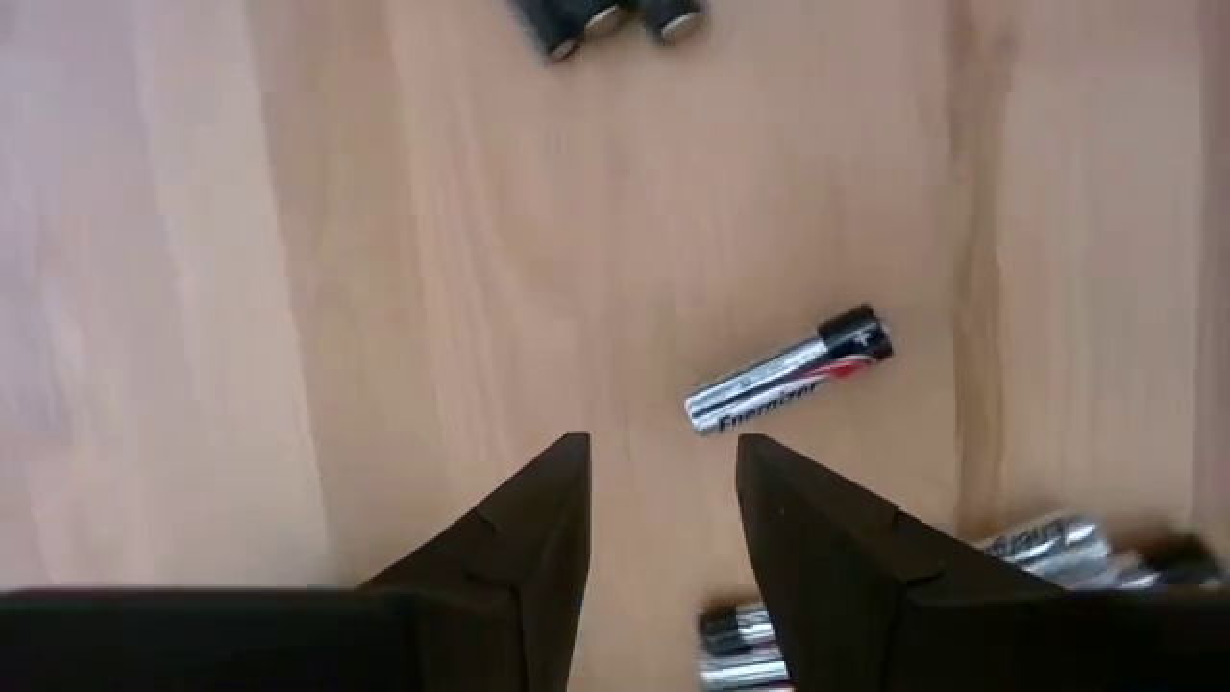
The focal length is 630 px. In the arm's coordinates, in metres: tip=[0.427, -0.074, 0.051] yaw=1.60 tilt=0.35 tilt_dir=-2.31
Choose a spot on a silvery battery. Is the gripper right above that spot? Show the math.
Silvery battery: pixel (788, 375)
Spot straight below the gripper: (708, 409)
Gap right in the picture ≈ 0.018 m
Gap up in the picture ≈ 0.009 m
Picture right, in the arm's axes = (cos(yaw), sin(yaw)) = (cos(1.60), sin(1.60)) = (-0.029, 1.000)
Picture up, in the arm's axes = (-sin(yaw), cos(yaw)) = (-1.000, -0.029)
Move = gap right × picture right + gap up × picture up = 0.018 × (-0.029, 1.000) + 0.009 × (-1.000, -0.029) = (-0.010, 0.018) m
Goal = tip + move = (0.427, -0.074) + (-0.010, 0.018) = (0.417, -0.056) m
Length of the move = √((-0.010)² + 0.018²) = 0.021 m
Lined up (within 0.02 m)? 0.021 ≥ 0.02, so no
